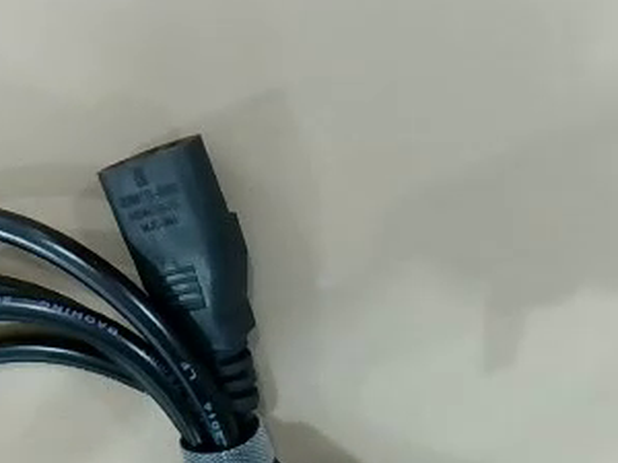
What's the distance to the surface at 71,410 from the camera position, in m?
about 0.175 m
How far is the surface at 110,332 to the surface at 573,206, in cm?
about 11.0 cm
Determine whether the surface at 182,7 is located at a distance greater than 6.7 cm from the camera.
yes
